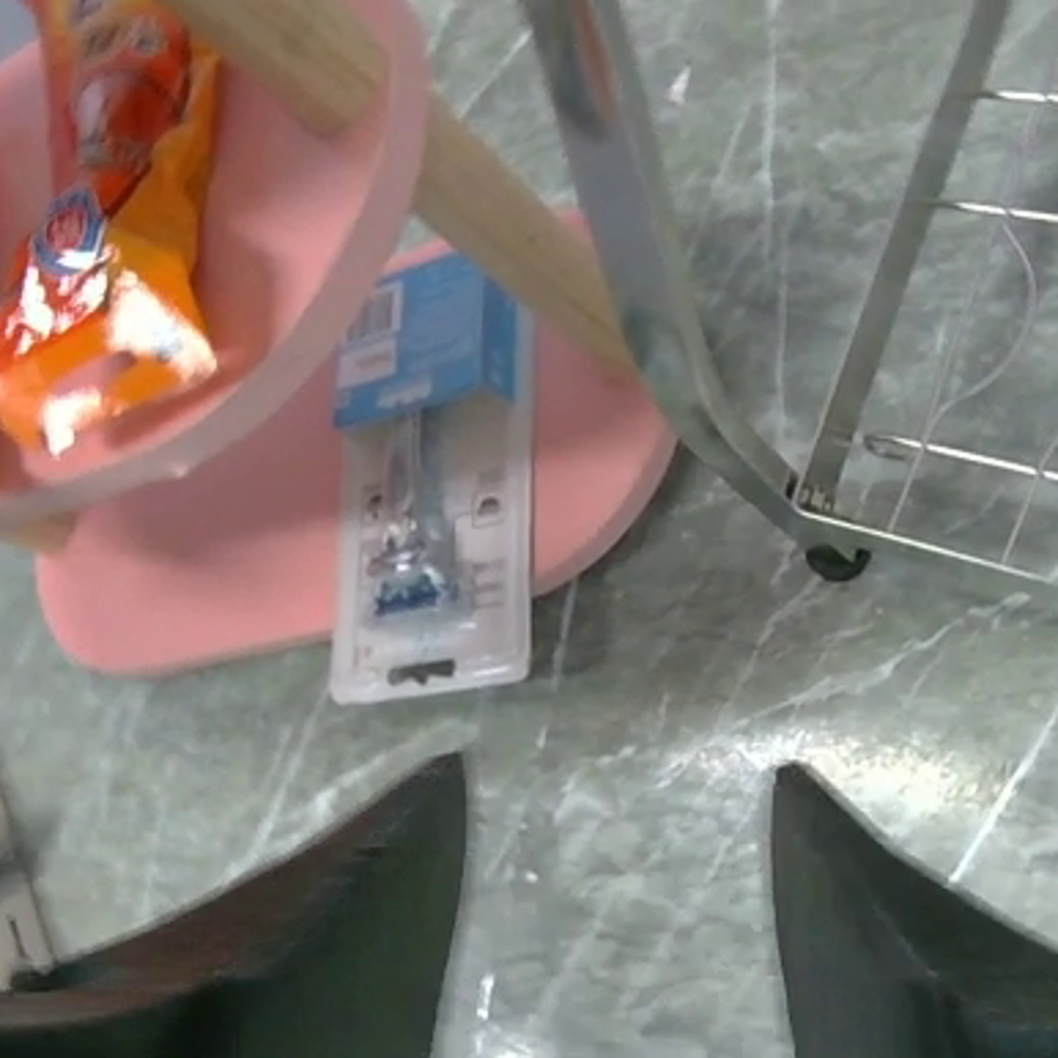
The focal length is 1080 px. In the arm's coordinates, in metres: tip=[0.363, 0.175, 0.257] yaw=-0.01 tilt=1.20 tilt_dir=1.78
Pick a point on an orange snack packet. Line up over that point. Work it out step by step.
Orange snack packet: pixel (97, 327)
Spot straight below the gripper: (995, 881)
Offset right in the image ≈ -0.165 m
Offset up in the image ≈ 0.130 m
Image right, in the arm's axes = (cos(yaw), sin(yaw)) = (cos(-0.01), sin(-0.01)) = (1.000, -0.010)
Image up, in the arm's axes = (-sin(yaw), cos(yaw)) = (0.010, 1.000)
Move = offset right × image right + offset up × image up = -0.165 × (1.000, -0.010) + 0.130 × (0.010, 1.000) = (-0.164, 0.132) m
New position = tip + move = (0.363, 0.175) + (-0.164, 0.132) = (0.199, 0.307) m
Distance to move = √((-0.164)² + 0.132²) = 0.211 m
Already lined up (within 0.02 m)? 0.211 ≥ 0.02, so no
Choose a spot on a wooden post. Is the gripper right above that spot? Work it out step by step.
Wooden post: pixel (305, 47)
Spot straight below the gripper: (995, 881)
Offset right in the image ≈ -0.104 m
Offset up in the image ≈ 0.193 m
Image right, in the arm's axes = (cos(yaw), sin(yaw)) = (cos(-0.01), sin(-0.01)) = (1.000, -0.010)
Image up, in the arm's axes = (-sin(yaw), cos(yaw)) = (0.010, 1.000)
Move = offset right × image right + offset up × image up = -0.104 × (1.000, -0.010) + 0.193 × (0.010, 1.000) = (-0.102, 0.194) m
New position = tip + move = (0.363, 0.175) + (-0.102, 0.194) = (0.261, 0.369) m
Distance to move = √((-0.102)² + 0.194²) = 0.219 m
Lined up (within 0.02 m)? 0.219 ≥ 0.02, so no
